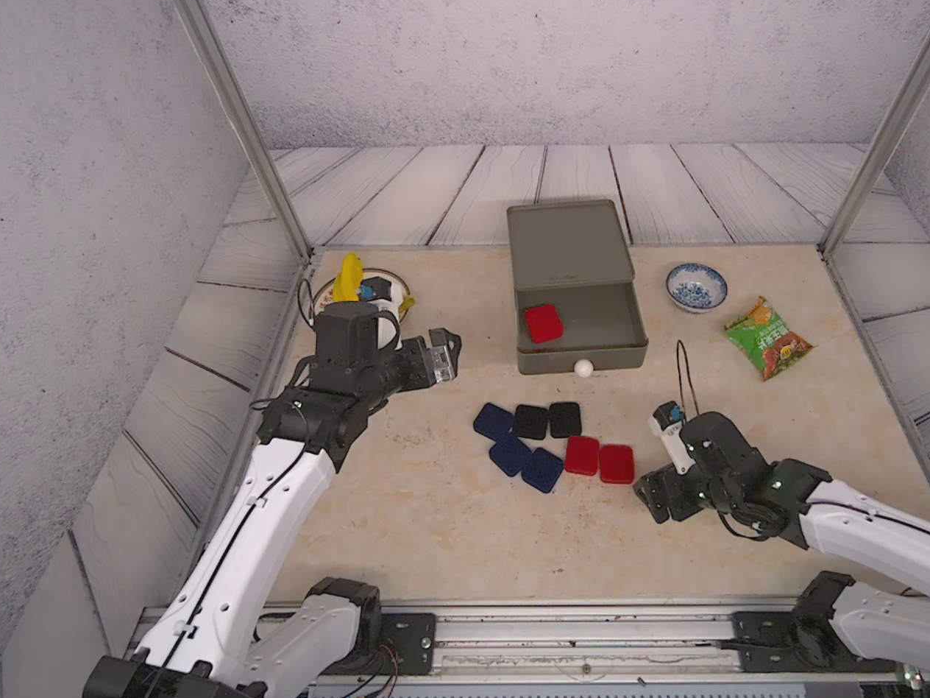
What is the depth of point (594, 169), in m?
1.117
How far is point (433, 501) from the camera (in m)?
0.882
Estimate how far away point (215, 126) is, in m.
0.964
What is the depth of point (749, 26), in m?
0.911
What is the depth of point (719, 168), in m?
1.124
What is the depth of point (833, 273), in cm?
124.7
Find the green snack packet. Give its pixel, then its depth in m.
(762, 334), 1.012 m
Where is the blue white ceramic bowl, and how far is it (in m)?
(697, 289), 1.138 m
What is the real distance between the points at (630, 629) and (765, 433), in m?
0.392
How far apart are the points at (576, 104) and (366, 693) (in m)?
0.951
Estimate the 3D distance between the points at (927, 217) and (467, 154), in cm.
84.1
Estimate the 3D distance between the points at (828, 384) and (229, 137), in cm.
117.7
